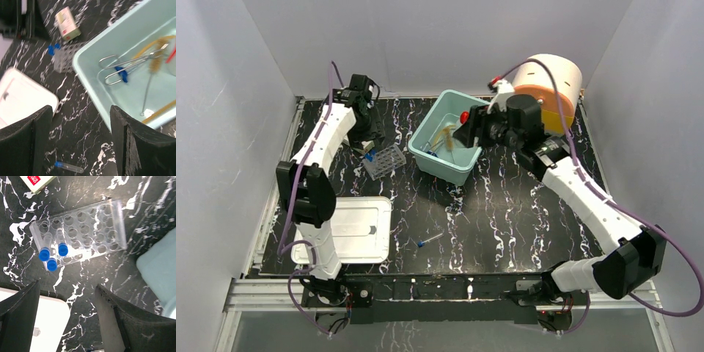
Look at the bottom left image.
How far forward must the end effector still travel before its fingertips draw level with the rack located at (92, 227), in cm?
12.7 centimetres

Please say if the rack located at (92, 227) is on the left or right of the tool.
Right

